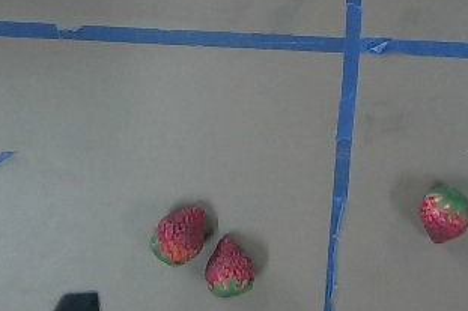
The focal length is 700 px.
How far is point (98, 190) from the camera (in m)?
0.460
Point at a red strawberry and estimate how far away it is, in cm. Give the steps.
Pixel: (446, 209)
Edges: (433, 188), (457, 236)
Span in the image = √((457 − 433)² + (236 − 188)²) = 54 px
True span ≈ 3.3 cm
Depth = focal length × true span / span in the image = 700 × 3.3 / 54 = 42.8 cm
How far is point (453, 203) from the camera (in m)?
0.438
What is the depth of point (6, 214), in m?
0.460
